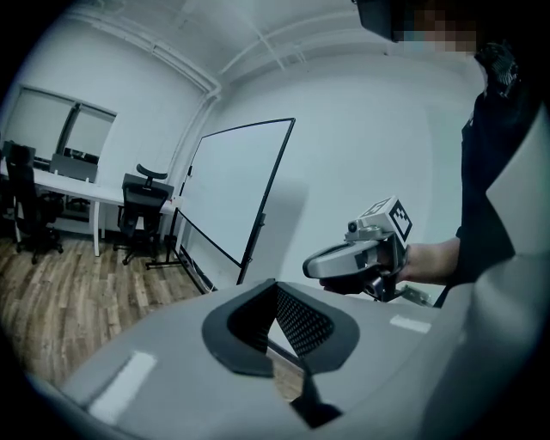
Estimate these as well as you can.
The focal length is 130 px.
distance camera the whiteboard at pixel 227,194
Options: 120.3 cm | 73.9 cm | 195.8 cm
73.9 cm
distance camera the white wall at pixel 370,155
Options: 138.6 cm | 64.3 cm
64.3 cm
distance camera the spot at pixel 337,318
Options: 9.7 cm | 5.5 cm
5.5 cm
